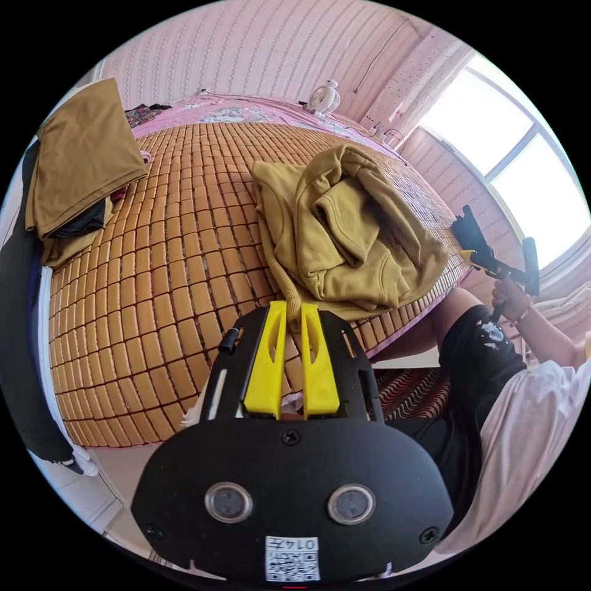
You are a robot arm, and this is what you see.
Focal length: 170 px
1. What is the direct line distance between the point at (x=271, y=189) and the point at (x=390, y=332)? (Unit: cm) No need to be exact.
distance from the point at (x=271, y=189) to the point at (x=390, y=332) is roughly 28 cm
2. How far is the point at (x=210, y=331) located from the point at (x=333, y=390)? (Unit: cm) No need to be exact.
The 3D distance between the point at (x=210, y=331) and the point at (x=333, y=390) comes to 14 cm.
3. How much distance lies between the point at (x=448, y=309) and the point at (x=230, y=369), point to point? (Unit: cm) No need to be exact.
The straight-line distance between the point at (x=448, y=309) and the point at (x=230, y=369) is 56 cm.
